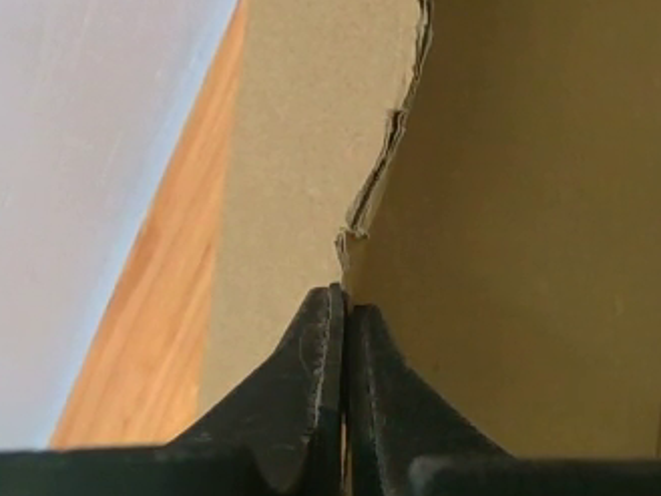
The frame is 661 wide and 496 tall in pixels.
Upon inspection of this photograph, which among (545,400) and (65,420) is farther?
(65,420)

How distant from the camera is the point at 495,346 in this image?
0.814 feet

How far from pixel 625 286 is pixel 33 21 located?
40.6cm

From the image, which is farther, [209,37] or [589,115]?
[209,37]

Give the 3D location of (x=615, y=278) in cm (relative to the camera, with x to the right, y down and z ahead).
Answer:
(9.9, 1.0, 27.0)

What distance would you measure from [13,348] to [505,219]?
53.9 cm

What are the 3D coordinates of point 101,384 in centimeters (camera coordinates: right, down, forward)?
(-18.8, 11.2, 65.6)

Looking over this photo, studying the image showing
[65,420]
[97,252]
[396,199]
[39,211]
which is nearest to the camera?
[396,199]

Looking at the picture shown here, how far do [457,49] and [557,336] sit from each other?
101 millimetres

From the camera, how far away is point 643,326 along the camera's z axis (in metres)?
0.279

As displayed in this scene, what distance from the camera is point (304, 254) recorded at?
161 millimetres

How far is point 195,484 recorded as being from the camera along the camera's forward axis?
0.034 metres

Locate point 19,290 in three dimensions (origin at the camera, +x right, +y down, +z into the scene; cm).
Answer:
(-24.7, 3.3, 63.1)

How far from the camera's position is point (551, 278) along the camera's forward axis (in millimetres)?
256

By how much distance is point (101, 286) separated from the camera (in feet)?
2.165

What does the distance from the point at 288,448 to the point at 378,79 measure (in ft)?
0.296

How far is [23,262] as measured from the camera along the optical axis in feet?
2.020

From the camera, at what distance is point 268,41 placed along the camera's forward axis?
0.568ft

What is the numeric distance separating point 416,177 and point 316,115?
0.233 ft

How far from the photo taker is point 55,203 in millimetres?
595

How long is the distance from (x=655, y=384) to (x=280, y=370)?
224 millimetres

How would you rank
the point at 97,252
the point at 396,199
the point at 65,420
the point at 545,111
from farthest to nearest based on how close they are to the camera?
the point at 65,420
the point at 97,252
the point at 545,111
the point at 396,199

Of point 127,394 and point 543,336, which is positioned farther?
point 127,394
